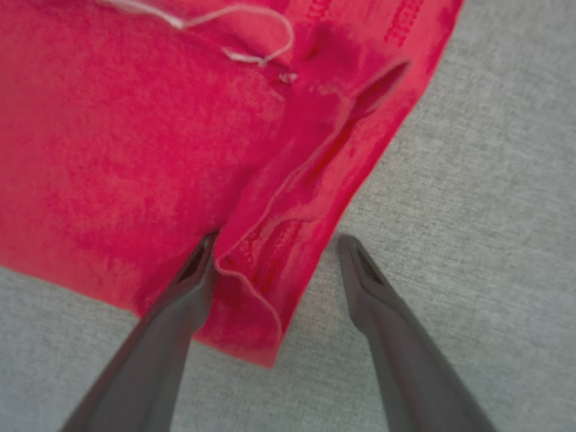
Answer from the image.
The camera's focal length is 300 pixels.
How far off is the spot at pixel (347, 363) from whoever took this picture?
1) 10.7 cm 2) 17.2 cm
1) 10.7 cm
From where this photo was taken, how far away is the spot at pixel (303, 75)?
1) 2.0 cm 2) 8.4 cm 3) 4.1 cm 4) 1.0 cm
2) 8.4 cm
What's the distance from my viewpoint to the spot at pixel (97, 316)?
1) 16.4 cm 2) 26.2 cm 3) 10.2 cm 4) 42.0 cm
3) 10.2 cm
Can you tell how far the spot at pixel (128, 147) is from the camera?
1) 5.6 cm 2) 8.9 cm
2) 8.9 cm
